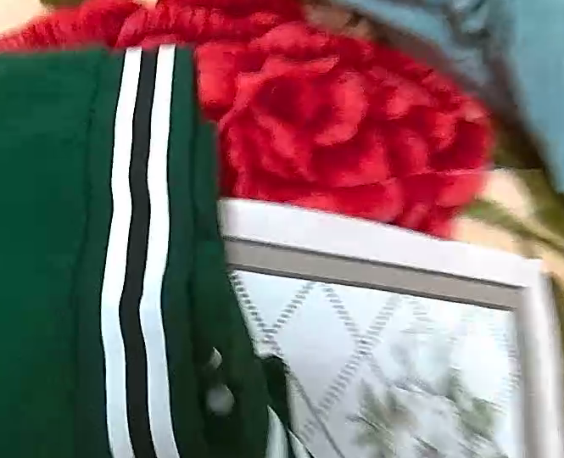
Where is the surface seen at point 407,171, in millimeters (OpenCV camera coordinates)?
(76, -36, 307)

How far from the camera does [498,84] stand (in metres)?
0.343

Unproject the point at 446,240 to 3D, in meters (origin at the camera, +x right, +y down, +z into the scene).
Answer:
(0.092, 0.004, 0.280)

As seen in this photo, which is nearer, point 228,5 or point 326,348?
point 326,348

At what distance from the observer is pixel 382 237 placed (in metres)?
0.270

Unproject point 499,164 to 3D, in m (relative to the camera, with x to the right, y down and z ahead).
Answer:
(0.152, -0.050, 0.338)

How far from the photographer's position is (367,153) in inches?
12.09

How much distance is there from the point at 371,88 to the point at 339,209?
105 mm

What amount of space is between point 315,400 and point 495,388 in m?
0.103

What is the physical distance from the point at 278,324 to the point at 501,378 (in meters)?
0.126

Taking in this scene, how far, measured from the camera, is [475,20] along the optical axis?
31.5 cm

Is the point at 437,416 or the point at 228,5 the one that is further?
the point at 228,5

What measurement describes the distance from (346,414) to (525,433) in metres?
0.106

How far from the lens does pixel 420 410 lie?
0.230m

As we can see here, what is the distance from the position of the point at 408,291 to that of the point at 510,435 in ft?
0.305

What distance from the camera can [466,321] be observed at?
263mm

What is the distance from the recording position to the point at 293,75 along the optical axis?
331 mm

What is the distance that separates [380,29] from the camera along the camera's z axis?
37.1 centimetres

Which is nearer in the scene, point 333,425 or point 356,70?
point 333,425

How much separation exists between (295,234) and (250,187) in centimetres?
4.3

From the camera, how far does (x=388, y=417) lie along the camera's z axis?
223 mm
